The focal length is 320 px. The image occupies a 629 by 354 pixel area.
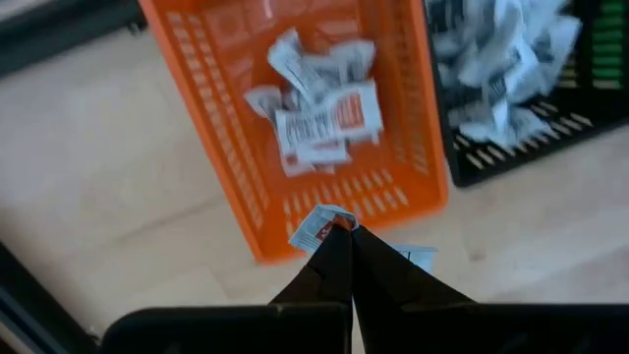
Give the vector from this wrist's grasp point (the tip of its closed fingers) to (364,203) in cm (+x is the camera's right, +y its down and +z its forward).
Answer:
(1.9, -0.5, 8.5)

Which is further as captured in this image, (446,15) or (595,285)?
(595,285)

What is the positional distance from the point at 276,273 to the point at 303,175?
0.284 feet

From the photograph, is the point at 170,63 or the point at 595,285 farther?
the point at 595,285

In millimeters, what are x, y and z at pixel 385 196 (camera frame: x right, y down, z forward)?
(42, 10, 195)

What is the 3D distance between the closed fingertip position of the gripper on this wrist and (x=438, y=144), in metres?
0.083

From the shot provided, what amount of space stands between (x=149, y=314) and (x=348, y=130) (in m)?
0.171

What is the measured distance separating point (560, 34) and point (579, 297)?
25.6 centimetres

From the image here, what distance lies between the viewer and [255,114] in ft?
0.652

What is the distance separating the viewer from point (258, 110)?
19.4 cm

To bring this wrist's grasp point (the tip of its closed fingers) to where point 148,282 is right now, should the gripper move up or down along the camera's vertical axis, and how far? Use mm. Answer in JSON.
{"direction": "down", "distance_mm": 59}

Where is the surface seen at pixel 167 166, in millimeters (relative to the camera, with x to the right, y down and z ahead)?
(-97, -9, 207)

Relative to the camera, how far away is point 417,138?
6.94 inches

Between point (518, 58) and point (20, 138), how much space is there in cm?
28.0

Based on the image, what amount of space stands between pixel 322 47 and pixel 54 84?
15.6 centimetres

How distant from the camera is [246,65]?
0.612ft

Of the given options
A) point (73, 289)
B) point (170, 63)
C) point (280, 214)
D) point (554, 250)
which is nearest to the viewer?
point (170, 63)

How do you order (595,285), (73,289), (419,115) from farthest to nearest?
(595,285) > (73,289) > (419,115)

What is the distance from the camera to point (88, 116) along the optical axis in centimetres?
18.9

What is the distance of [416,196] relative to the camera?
0.185 meters

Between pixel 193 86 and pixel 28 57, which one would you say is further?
pixel 28 57

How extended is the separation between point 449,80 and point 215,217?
0.568ft

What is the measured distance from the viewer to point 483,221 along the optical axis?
254 millimetres

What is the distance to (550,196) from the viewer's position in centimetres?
25.3

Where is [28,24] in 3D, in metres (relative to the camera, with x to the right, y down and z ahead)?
(-0.146, -0.079, 0.159)

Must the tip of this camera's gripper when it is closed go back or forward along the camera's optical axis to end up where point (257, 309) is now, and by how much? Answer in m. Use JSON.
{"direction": "back", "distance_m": 0.074}

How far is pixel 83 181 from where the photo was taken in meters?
0.204
